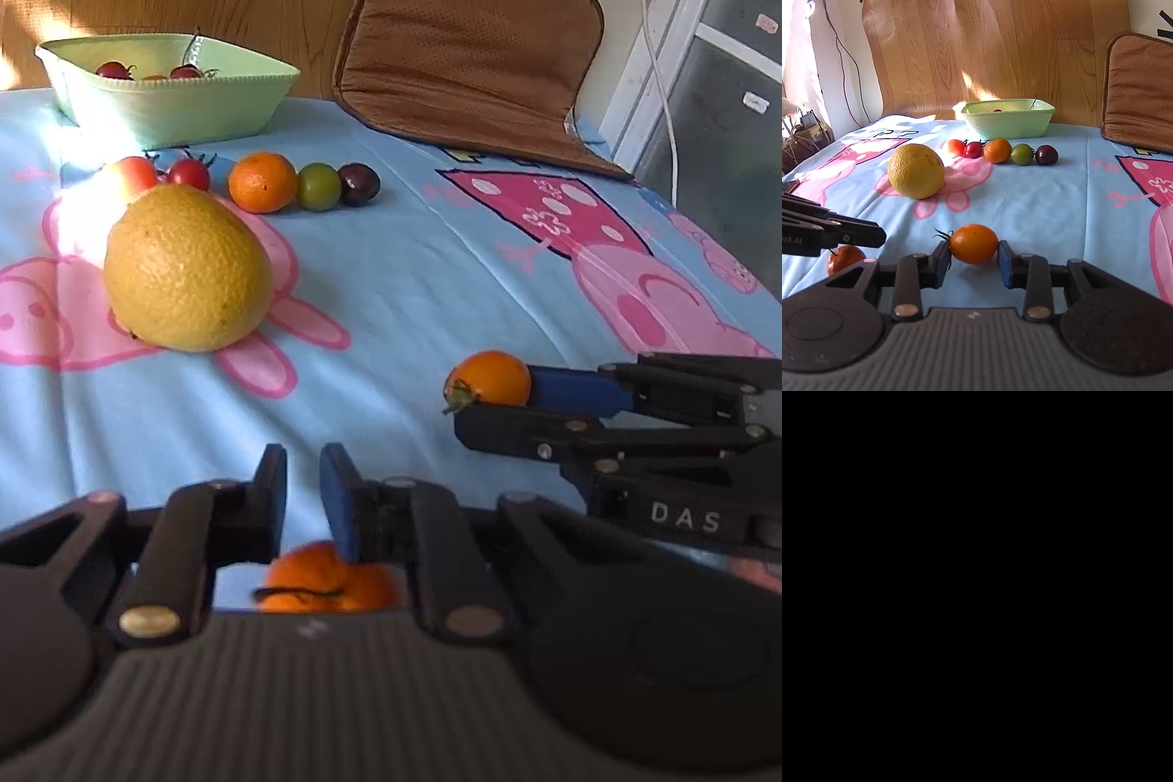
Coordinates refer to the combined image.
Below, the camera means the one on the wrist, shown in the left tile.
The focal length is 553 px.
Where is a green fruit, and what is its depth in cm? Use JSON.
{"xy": [319, 186], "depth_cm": 31.4}
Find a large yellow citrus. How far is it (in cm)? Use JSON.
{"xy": [188, 270], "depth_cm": 17.9}
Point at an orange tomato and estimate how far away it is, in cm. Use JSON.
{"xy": [491, 381], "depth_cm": 20.3}
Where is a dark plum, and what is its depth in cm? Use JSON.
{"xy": [360, 185], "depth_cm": 33.2}
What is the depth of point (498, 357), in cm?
20.9
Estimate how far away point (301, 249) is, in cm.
29.0
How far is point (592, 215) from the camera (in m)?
0.45
